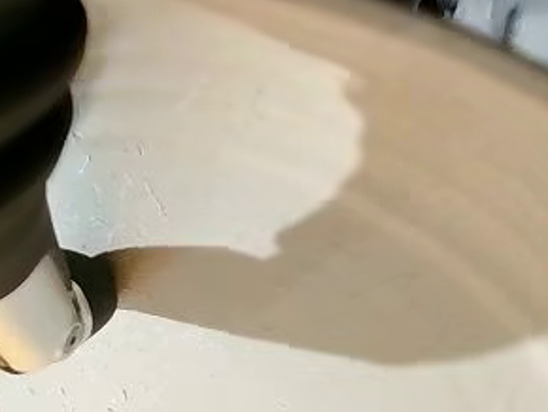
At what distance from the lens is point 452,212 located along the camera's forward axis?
83mm

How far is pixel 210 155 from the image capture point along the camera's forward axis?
0.289ft

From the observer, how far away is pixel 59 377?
12.9 cm

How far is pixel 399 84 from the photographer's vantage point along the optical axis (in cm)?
7.0

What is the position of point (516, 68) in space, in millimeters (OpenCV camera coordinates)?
(22, -12, 66)

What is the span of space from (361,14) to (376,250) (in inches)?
1.43

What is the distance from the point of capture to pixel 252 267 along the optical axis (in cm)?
10.0

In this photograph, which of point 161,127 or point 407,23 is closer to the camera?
point 407,23

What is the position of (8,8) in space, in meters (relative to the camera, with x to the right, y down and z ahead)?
(-0.024, -0.018, 0.056)

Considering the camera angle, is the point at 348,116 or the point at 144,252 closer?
the point at 348,116

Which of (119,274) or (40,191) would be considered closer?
(40,191)

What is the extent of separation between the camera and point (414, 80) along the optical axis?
0.069m

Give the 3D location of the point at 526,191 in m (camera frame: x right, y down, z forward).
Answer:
(0.028, -0.001, 0.079)

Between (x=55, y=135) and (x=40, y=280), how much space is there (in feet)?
0.077

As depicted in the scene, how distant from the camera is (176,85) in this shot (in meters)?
0.083

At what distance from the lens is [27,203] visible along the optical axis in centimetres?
6.9

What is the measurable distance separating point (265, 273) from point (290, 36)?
0.137 ft

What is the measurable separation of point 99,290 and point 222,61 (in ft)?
0.167

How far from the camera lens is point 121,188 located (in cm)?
9.7
